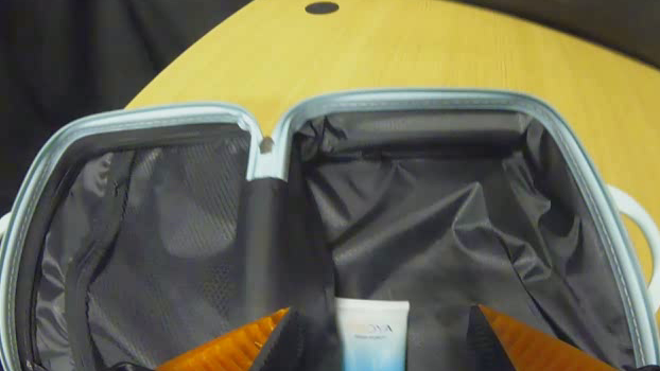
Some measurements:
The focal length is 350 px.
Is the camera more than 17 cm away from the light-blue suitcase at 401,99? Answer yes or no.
yes
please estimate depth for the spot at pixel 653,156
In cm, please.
around 28.4 cm
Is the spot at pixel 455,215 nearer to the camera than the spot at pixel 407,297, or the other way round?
the spot at pixel 407,297
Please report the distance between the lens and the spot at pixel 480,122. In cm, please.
around 25.8 cm
